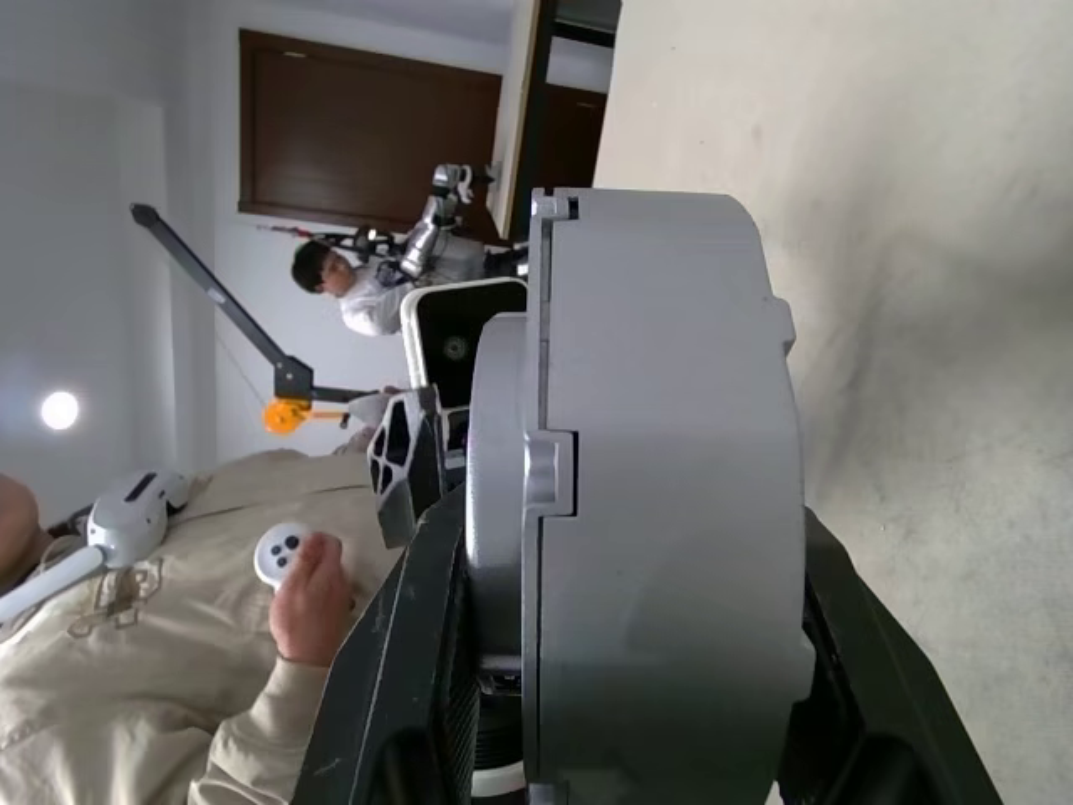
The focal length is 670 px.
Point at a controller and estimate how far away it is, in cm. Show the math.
Pixel: (277, 549)
Opposite edges: (260, 579), (294, 521)
Apparent span = sqrt((294 - 260)**2 + (579 - 521)**2) = 67 px
Real span ~ 4.9 cm
Depth = focal length * real span / apparent span = 670 * 4.9 / 67 = 49.0 cm
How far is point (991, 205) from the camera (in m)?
0.179
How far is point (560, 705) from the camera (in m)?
0.061
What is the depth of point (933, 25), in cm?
20.9
